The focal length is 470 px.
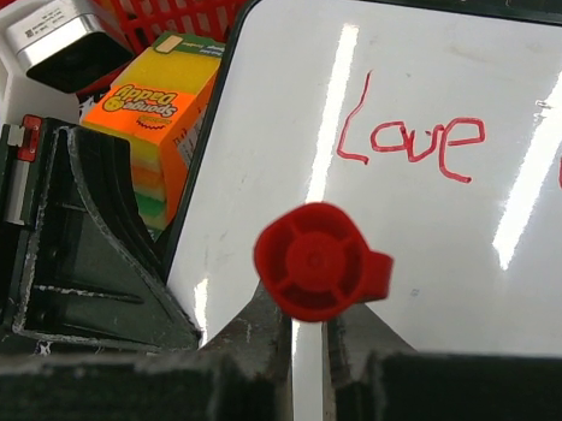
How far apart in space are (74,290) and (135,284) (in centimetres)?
2.8

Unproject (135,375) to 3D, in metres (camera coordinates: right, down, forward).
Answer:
(-0.011, 0.013, 0.036)

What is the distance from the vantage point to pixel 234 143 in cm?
23.8

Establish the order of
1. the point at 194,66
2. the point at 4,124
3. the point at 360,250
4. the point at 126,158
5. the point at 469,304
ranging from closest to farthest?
the point at 360,250, the point at 469,304, the point at 4,124, the point at 126,158, the point at 194,66

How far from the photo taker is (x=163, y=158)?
34.0 cm

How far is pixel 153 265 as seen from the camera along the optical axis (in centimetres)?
24.3

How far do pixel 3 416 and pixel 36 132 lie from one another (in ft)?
0.68

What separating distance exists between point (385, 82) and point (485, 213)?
7.6 centimetres

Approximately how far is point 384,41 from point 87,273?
18.0cm

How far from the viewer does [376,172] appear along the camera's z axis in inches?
8.35

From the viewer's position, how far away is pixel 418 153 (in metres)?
0.21

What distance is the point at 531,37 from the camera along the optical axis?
199mm

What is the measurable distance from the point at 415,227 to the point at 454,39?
0.291ft

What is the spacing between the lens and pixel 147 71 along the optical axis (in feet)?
1.24

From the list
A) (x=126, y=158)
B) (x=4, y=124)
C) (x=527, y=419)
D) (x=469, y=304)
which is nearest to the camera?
(x=527, y=419)

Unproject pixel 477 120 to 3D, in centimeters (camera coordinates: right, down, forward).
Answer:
(8.6, -4.0, 20.1)

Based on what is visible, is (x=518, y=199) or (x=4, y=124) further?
(x=4, y=124)

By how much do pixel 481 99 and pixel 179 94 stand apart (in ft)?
0.75

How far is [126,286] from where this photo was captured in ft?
0.75

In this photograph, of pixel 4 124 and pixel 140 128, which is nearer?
pixel 4 124

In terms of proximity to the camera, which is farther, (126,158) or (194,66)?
(194,66)

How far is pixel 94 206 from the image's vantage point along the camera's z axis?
227mm

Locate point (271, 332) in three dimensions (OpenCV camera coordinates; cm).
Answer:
(-0.2, 2.3, 8.7)
